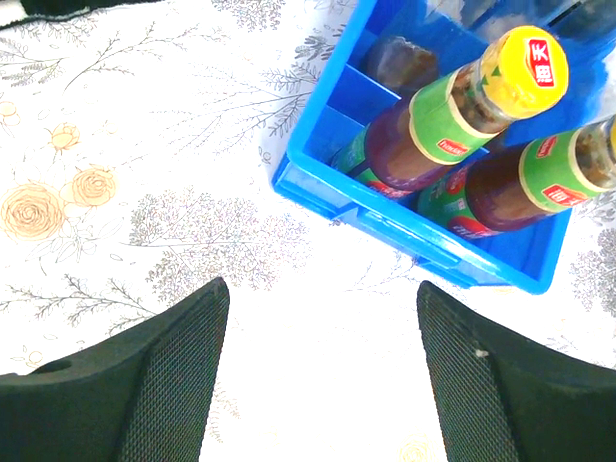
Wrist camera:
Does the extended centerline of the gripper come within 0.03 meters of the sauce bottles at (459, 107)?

no

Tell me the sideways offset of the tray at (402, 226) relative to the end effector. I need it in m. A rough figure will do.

Measured sideways from the fingers, the position of the tray at (402, 226) is 0.05 meters right.

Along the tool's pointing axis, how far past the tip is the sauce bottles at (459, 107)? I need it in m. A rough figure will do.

In the gripper's forward direction, the gap from the tips to the sauce bottles at (459, 107) measures 0.08 meters.

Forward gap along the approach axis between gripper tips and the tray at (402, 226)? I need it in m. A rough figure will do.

Depth-wise, along the approach, the tray at (402, 226) lies in front of the fingers by 0.08 meters.

